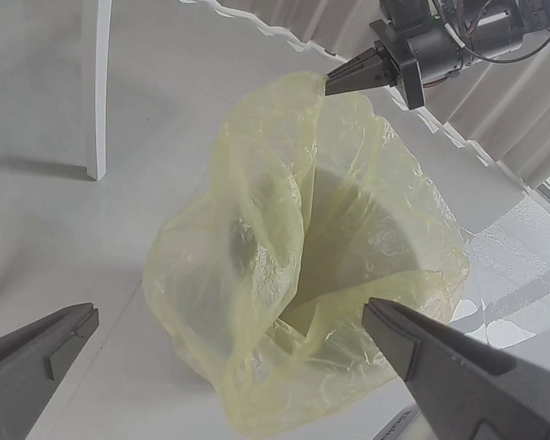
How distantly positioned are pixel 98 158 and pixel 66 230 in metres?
0.13

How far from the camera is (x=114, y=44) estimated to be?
678 mm

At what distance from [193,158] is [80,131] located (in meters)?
0.25

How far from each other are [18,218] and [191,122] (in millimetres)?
422

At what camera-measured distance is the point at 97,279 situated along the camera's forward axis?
0.38m

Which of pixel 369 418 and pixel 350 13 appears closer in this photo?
pixel 369 418

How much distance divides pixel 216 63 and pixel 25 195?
69.2 centimetres

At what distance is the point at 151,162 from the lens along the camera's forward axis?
1.728 feet

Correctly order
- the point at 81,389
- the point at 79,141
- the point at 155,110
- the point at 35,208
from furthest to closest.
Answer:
the point at 155,110, the point at 79,141, the point at 35,208, the point at 81,389

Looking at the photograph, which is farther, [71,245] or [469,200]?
[469,200]

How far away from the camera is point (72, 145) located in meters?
0.46

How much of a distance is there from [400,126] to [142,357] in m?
1.17

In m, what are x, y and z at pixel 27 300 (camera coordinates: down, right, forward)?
(0.128, -0.332, 0.314)

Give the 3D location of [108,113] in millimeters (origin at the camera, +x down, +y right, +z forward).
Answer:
(-226, -361, 539)

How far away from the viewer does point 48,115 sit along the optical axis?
0.46 metres

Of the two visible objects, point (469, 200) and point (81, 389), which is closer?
point (81, 389)

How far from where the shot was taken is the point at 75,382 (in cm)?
30.2

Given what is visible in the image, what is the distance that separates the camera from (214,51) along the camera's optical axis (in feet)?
2.84

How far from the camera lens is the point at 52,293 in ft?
1.11

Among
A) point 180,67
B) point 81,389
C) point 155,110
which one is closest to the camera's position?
point 81,389

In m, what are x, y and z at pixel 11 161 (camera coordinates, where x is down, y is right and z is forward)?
(-0.086, -0.470, 0.384)

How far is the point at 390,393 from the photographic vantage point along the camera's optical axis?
0.49 meters

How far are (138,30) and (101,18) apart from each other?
712 mm
